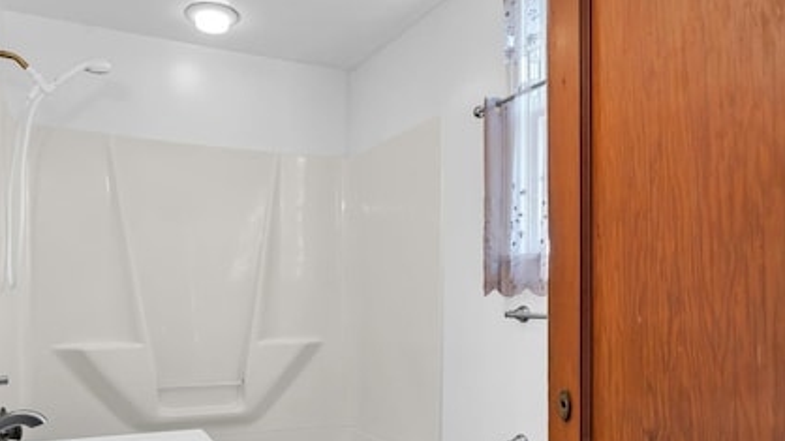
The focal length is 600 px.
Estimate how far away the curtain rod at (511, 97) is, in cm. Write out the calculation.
Endpoints: (473, 115), (545, 78)
Physical size ≈ 26.3 cm
Size in pixels = √((545 − 473)² + (115 − 78)²) = 81 px
Distance from the camera = focal length × physical size / size in pixels = 600 × 26.3 / 81 = 194.8 cm
